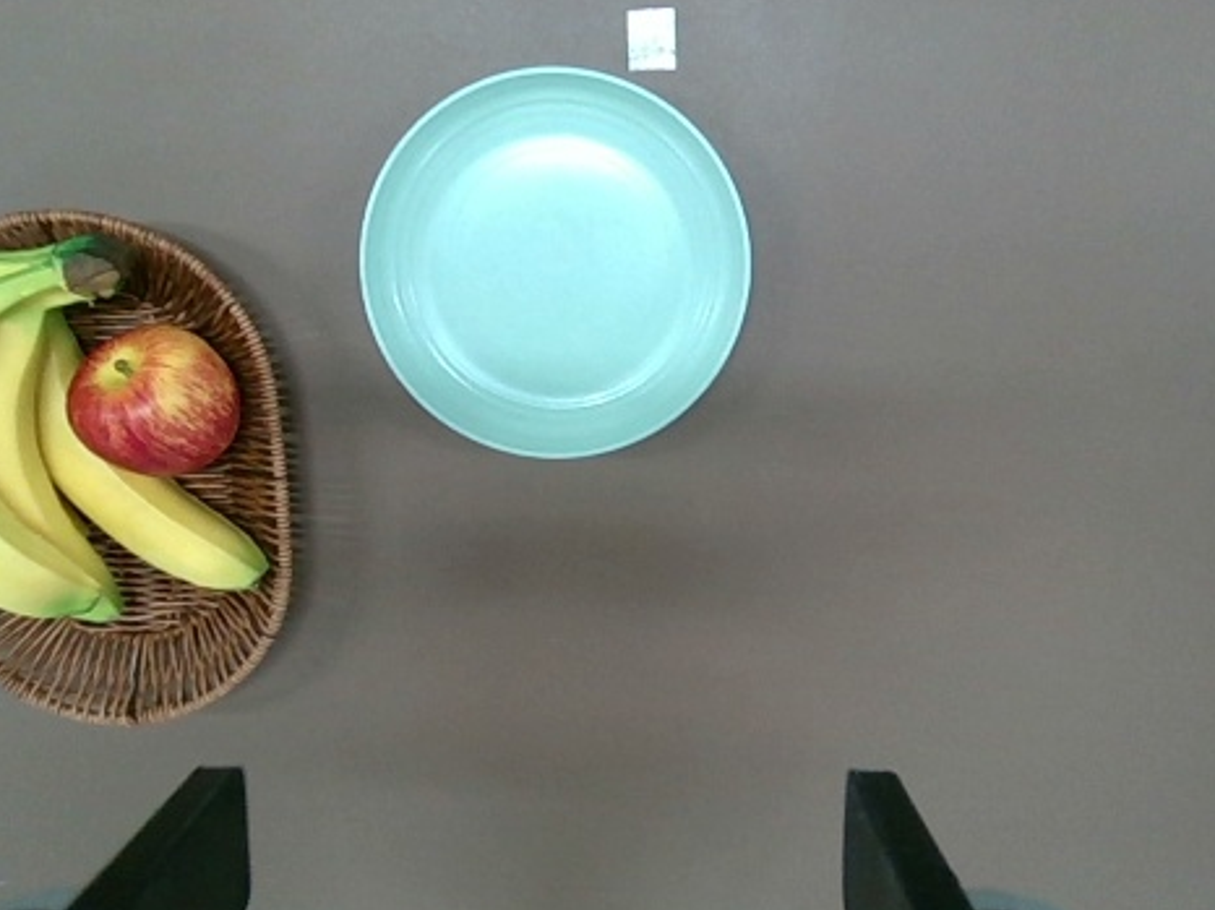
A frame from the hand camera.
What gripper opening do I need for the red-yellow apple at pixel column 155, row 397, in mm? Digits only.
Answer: 75
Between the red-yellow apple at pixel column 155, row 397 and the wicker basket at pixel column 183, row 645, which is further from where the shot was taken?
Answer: wicker basket
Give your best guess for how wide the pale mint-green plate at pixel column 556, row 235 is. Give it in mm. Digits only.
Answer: 197
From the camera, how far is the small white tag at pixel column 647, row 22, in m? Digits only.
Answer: 0.510
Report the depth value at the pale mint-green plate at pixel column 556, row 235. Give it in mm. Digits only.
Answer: 526
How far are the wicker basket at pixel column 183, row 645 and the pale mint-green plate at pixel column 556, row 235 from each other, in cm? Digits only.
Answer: 31.0
